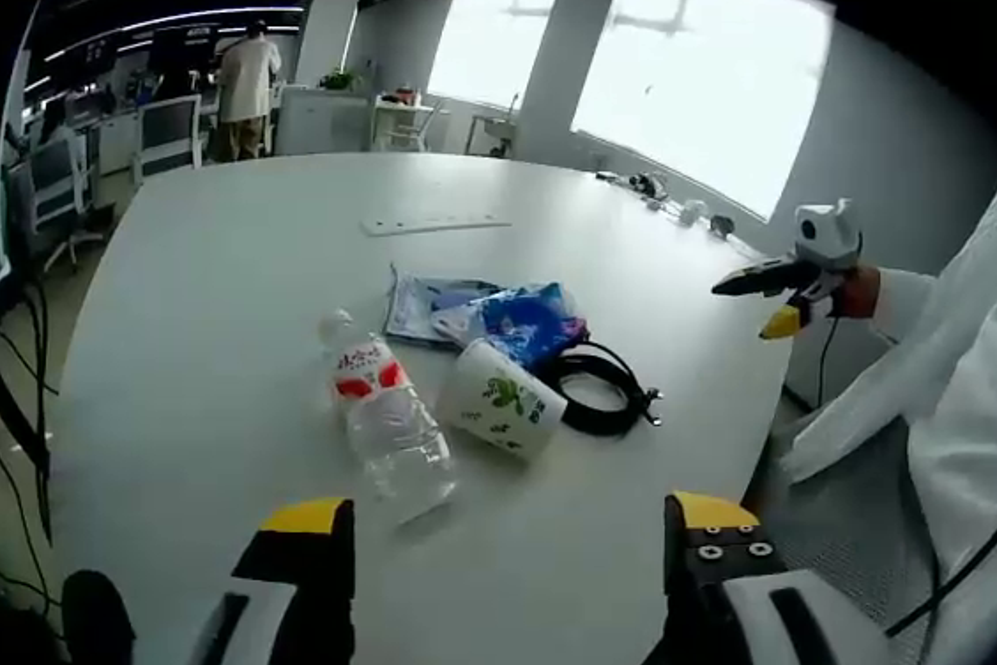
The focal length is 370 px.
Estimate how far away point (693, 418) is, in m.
0.371
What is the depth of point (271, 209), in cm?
51.3
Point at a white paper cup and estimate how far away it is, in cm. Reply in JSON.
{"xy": [492, 398], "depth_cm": 24.9}
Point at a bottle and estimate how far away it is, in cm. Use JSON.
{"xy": [398, 443], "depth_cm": 21.1}
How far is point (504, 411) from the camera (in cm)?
24.8
